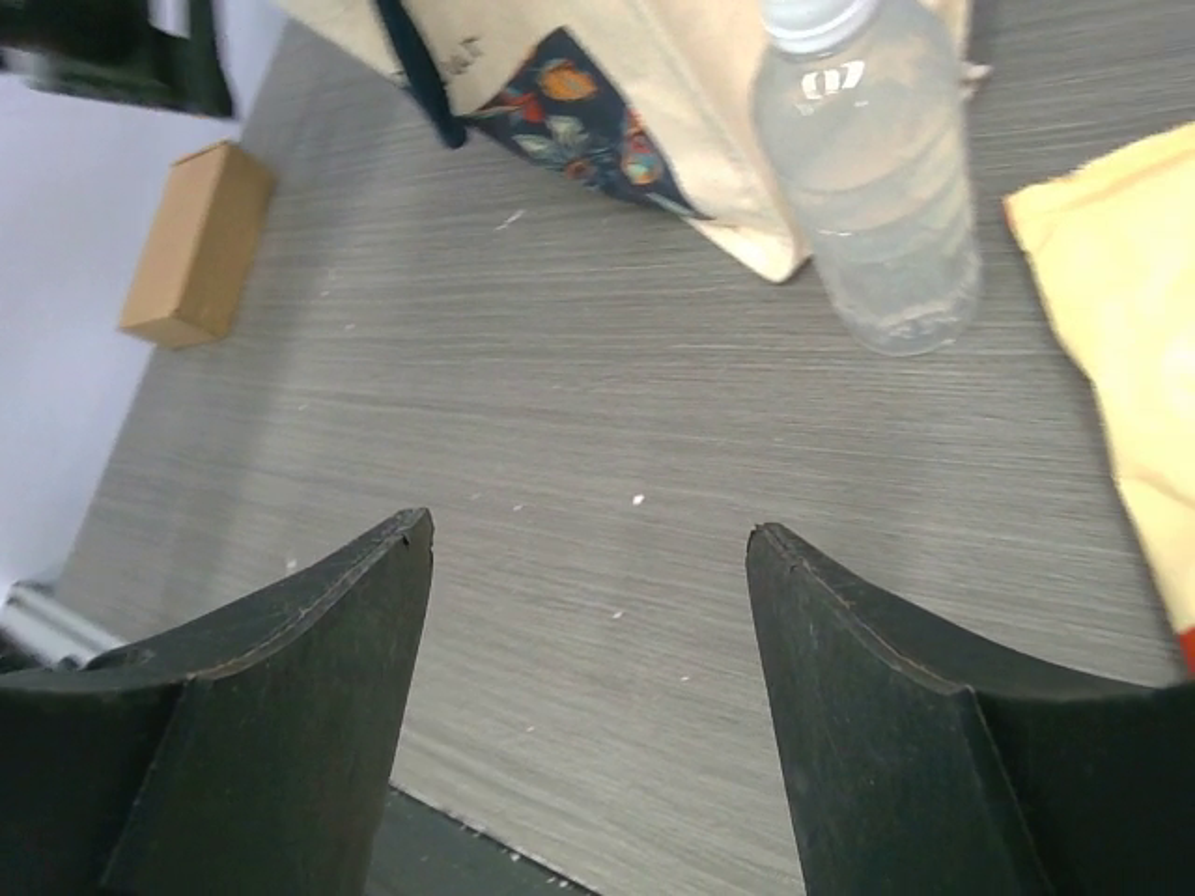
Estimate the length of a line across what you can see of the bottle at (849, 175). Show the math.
Real size: about 6.1 cm
Endpoints: (780, 183), (966, 164)
Size in the image = sqrt((966 - 780)^2 + (183 - 164)^2) = 187 px
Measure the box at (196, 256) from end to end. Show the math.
Real size: about 19.6 cm
Endpoints: (168, 345), (233, 145)
Size in the image = sqrt((233 - 168)^2 + (345 - 145)^2) = 210 px
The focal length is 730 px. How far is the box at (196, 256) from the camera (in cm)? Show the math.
Distance from the camera = focal length * real size / size in the image = 730 * 19.6 / 210 = 68.1 cm
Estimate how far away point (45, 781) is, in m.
0.052
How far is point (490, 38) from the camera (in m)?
0.317
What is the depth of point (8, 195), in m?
0.655
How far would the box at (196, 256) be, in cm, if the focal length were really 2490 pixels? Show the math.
Distance from the camera = focal length * real size / size in the image = 2490 * 19.6 / 210 = 232.4 cm
